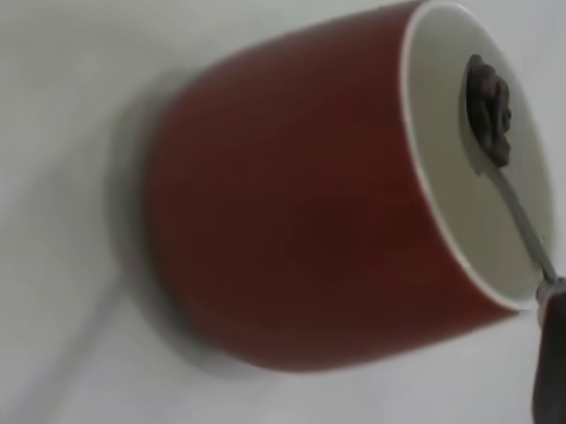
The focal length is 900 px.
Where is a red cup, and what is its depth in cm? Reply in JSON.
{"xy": [299, 189], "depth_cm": 20.8}
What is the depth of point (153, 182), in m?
0.24
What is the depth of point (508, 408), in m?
0.40
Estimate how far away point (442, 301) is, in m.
0.21
